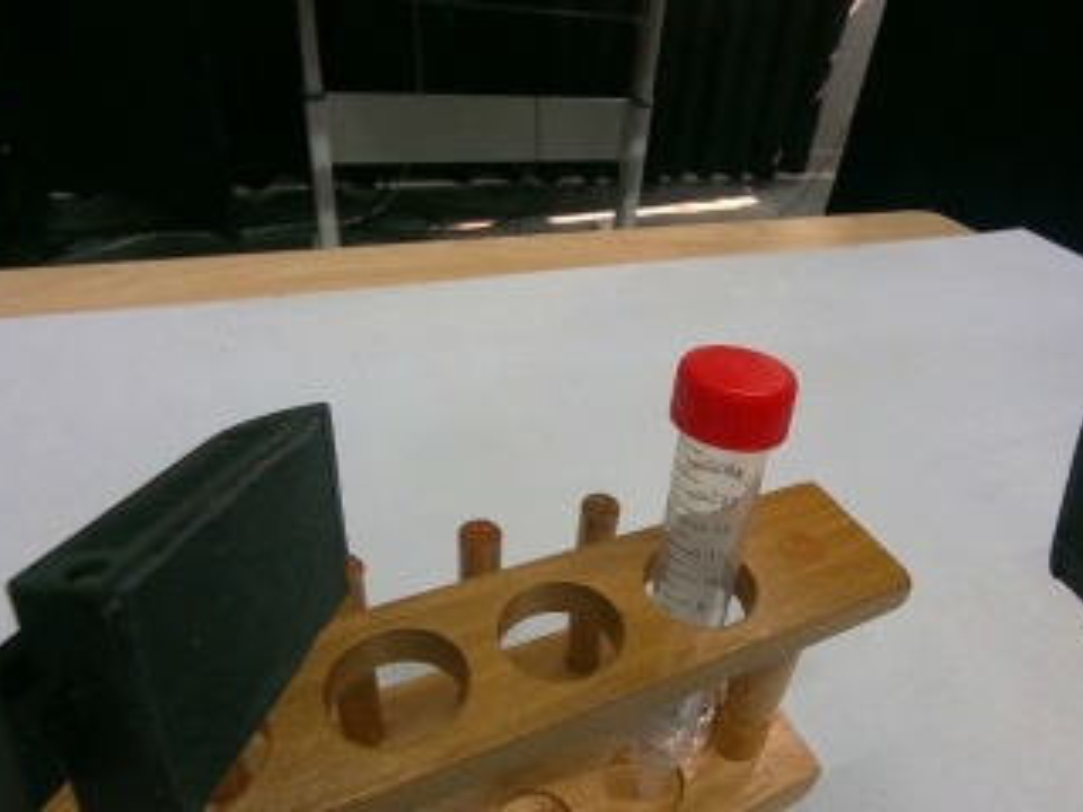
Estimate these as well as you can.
will need to grip the red cap near 736,387, how wide is it
A grasp on the red cap near 736,387 requires a jaw opening of about 2.0 centimetres.
